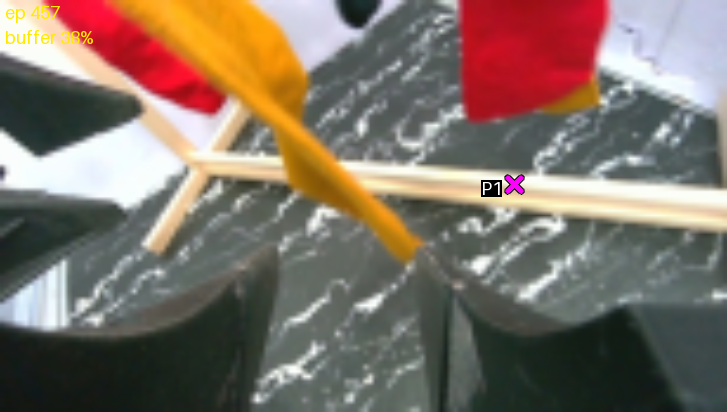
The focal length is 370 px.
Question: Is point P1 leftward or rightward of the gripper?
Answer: Right

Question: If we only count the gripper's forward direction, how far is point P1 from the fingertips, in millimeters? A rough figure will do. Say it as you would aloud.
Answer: One hundred forty-two millimetres

